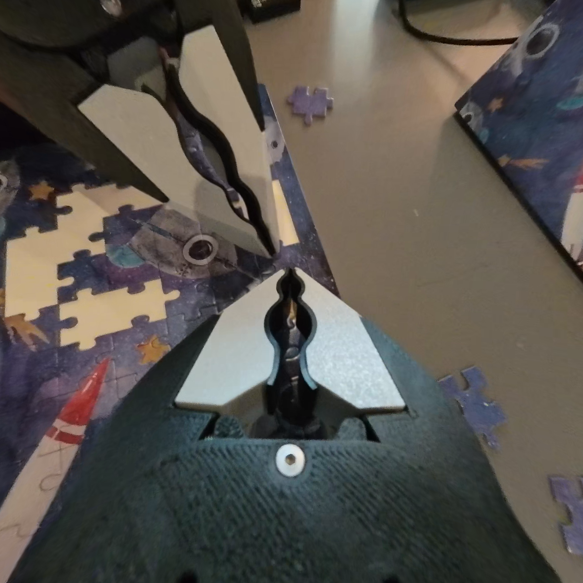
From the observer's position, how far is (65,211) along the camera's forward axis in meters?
0.169

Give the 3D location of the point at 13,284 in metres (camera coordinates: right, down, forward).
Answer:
(-0.174, -0.004, 0.154)

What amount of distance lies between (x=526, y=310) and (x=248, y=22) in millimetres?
335

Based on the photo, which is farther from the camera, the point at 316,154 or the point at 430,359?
the point at 316,154

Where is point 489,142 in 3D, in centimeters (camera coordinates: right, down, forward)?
(14.9, -11.3, 18.4)

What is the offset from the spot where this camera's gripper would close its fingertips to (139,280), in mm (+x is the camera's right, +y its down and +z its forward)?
(-97, 7, 4)

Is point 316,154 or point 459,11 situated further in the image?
point 459,11

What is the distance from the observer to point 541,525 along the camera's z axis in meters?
0.124

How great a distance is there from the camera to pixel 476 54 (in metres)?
0.224

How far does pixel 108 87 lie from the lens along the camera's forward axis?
9.0 cm

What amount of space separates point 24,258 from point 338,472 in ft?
0.723

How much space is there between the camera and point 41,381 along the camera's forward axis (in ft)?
0.452

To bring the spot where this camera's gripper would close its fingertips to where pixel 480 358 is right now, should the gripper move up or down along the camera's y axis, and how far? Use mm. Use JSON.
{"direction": "down", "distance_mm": 55}

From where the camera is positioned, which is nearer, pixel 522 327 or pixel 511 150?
pixel 522 327

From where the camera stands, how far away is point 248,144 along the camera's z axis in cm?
12.0

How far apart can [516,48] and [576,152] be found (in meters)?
0.083

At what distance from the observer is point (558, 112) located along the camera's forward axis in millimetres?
156

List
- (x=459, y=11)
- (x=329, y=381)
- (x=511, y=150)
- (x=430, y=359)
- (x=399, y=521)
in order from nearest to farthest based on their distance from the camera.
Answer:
1. (x=399, y=521)
2. (x=329, y=381)
3. (x=430, y=359)
4. (x=511, y=150)
5. (x=459, y=11)

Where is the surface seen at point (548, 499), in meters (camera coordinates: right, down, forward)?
(0.134, 0.108, 0.127)

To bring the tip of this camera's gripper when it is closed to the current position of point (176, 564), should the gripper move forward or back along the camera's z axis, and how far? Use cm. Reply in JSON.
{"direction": "back", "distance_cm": 11.5}

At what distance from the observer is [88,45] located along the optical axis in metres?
0.084

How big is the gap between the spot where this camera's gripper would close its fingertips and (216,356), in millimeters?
86

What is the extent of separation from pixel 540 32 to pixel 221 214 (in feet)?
0.770

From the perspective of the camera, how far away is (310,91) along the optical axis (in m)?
0.207

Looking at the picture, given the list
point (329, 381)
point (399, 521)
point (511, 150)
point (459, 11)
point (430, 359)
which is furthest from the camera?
point (459, 11)

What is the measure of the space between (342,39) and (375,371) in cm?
30.1

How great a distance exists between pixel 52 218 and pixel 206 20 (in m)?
0.158
